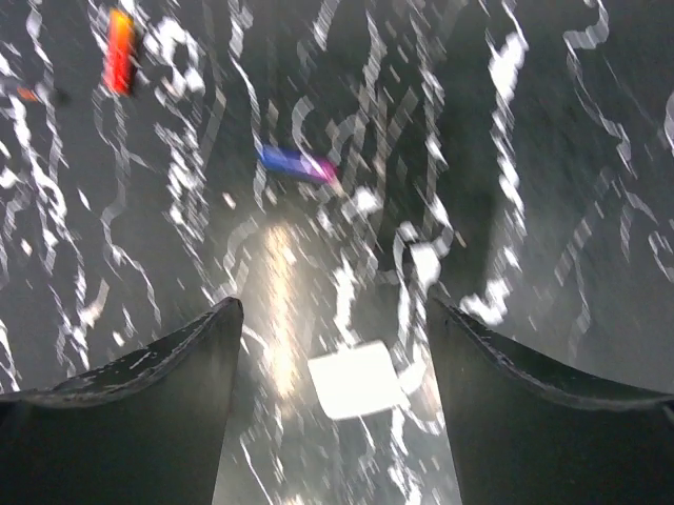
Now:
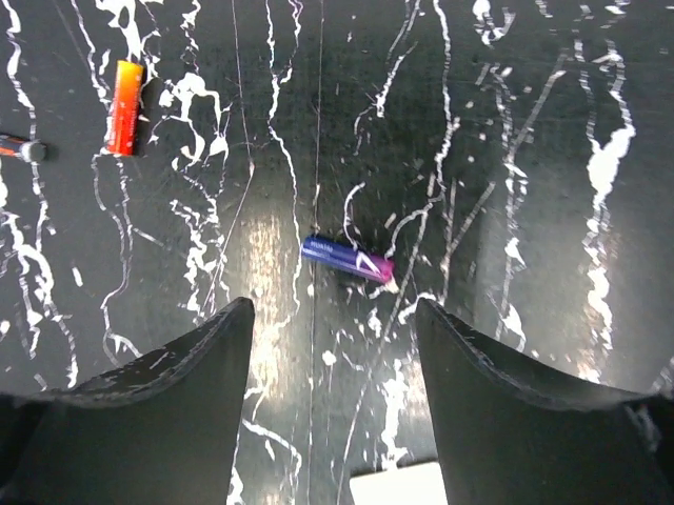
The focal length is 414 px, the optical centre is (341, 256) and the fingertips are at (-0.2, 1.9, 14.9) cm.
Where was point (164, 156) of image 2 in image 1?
[155, 96]
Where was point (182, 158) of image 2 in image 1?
[169, 96]
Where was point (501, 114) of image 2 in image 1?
[420, 40]
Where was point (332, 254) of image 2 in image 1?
[286, 161]
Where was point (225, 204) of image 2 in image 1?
[204, 132]
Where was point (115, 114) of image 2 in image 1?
[114, 62]
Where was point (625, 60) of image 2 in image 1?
out of view
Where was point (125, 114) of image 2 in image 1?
[122, 61]
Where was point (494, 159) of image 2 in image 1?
[416, 77]
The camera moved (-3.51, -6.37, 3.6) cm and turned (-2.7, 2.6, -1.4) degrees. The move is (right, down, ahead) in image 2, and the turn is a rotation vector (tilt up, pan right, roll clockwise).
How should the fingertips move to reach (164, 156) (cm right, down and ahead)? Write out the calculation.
Same point in image 1: (155, 96)
Lens distortion: small
Corrected for the turn = (155, 96) rotated by (2.7, -2.6, 1.4) degrees = (132, 64)
Shift in y = 64 - 156 = -92 px
Pixels from centre = 64 - 256 = -192 px
Depth = (focal length * move down - pixels from centre * move ahead) / shift = (414 * (-6.37) - (-192) * 3.6) / (-92) = (-2637.18 - (-691.2)) / (-92) = -1945.98 / (-92) = 21.2 cm
Right of the camera = (x - centre x) * depth / focal length = (164 - 341) * 21.2 / 414 = -9.1 cm
Down from the camera = (y - centre y) * depth / focal length = (156 - 256) * 21.2 / 414 = -5.1 cm
From the fingertips = (right, down, depth) - fingertips = (-9.1, -5.1, 21.2) - (-0.2, 1.9, 14.9) = (-8.9, -7.0, 6.3) cm
Between the fingers? no
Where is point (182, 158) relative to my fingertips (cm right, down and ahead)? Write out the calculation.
Same point in image 1: (169, 96)
Lens distortion: small
Corrected for the turn = (169, 96) rotated by (2.7, -2.6, 1.4) degrees = (147, 65)
Shift in y = 65 - 158 = -93 px
Pixels from centre = 65 - 256 = -191 px
Depth = (focal length * move down - pixels from centre * move ahead) / shift = (414 * (-6.37) - (-191) * 3.6) / (-93) = (-2637.18 - (-687.6)) / (-93) = -1949.58 / (-93) = 21.0 cm
Right of the camera = (x - centre x) * depth / focal length = (182 - 341) * 21.0 / 414 = -8.1 cm
Down from the camera = (y - centre y) * depth / focal length = (158 - 256) * 21.0 / 414 = -5.0 cm
From the fingertips = (right, down, depth) - fingertips = (-8.1, -5.0, 21.0) - (-0.2, 1.9, 14.9) = (-7.9, -6.9, 6.1) cm
Between the fingers? no
